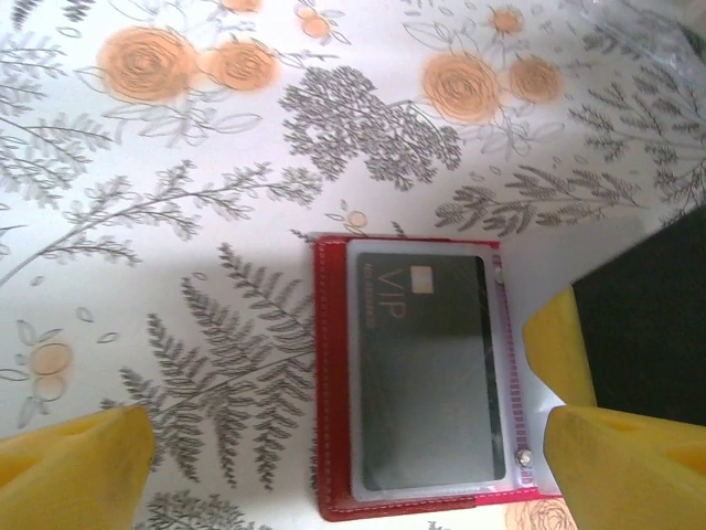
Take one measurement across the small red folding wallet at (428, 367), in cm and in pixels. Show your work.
Physical size: about 7.8 cm
Edges: (317, 379), (514, 359)
Size in pixels = sqrt((514 - 317)^2 + (379 - 359)^2) = 198 px
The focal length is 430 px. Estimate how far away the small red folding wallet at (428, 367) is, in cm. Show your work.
Depth = focal length * physical size / size in pixels = 430 * 7.8 / 198 = 16.9 cm
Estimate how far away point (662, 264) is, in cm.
9.3
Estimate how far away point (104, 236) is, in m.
0.166
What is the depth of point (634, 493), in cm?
6.9
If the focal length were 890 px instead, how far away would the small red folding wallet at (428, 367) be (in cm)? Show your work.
Depth = focal length * physical size / size in pixels = 890 * 7.8 / 198 = 35.1 cm
